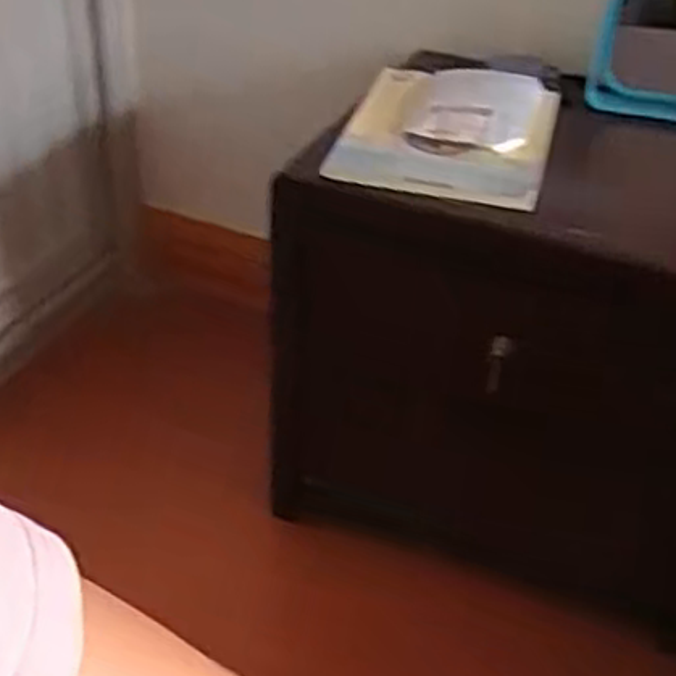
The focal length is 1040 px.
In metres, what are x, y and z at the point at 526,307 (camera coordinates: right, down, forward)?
(0.183, -0.030, 1.005)

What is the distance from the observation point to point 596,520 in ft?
3.730

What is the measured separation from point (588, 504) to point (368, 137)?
1.512ft

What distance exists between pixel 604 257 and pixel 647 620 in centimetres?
46.8

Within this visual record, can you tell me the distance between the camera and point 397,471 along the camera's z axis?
3.964 ft

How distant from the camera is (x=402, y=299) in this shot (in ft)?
3.477

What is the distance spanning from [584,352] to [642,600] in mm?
332

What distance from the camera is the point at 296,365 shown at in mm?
1179

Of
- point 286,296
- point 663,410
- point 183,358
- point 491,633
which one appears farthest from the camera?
point 183,358

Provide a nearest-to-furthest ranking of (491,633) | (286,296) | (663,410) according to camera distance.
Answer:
(663,410), (286,296), (491,633)

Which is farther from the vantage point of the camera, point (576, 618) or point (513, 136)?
point (576, 618)

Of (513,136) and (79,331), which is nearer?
(513,136)

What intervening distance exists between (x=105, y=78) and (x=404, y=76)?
48.7cm

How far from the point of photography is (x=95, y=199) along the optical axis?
1579 mm

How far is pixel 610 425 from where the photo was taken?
3.459ft

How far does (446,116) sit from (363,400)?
0.319 metres

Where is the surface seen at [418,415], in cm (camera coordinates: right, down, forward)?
(8.9, 8.6, 114.2)

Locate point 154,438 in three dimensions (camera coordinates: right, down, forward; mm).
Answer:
(-257, 141, 1458)

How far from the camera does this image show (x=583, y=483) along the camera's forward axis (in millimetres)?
1114

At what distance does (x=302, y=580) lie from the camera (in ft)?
4.318

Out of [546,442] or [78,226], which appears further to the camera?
[78,226]

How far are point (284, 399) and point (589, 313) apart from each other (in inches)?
15.66

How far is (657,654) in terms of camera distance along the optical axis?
3.793ft
